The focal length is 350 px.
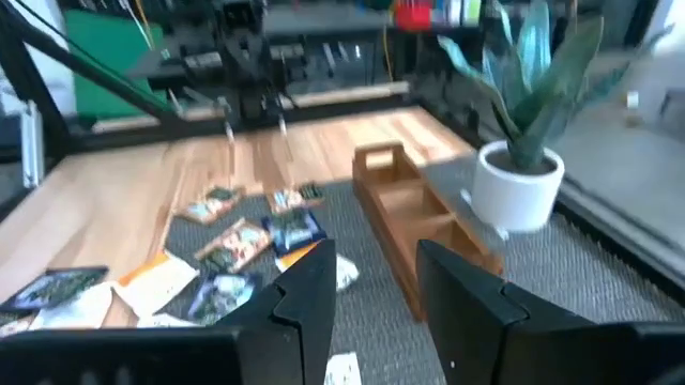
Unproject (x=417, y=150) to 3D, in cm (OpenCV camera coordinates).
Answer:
(12.1, -7.4, 60.3)

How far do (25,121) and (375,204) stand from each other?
0.678 metres

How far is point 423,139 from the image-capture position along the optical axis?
63.6 cm

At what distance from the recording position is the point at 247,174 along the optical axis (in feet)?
1.856

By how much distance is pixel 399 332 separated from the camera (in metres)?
0.304

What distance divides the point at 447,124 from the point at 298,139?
0.292m

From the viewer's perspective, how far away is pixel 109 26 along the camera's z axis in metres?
3.016

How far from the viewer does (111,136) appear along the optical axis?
70.1 cm

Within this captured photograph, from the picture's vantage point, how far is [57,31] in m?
0.657

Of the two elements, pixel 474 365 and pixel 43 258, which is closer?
pixel 474 365

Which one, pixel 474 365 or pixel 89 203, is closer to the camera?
pixel 474 365

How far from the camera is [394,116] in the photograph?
0.743 m

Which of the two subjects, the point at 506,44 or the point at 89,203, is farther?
the point at 89,203

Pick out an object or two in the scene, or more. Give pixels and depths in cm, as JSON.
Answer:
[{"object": "wooden tray", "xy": [411, 203], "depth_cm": 44.3}]

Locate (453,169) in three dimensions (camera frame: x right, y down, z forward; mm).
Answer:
(162, -36, 534)

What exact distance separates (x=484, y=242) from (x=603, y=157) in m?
2.125

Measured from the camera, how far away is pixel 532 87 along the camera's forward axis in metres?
0.342

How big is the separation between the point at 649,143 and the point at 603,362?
2802 millimetres
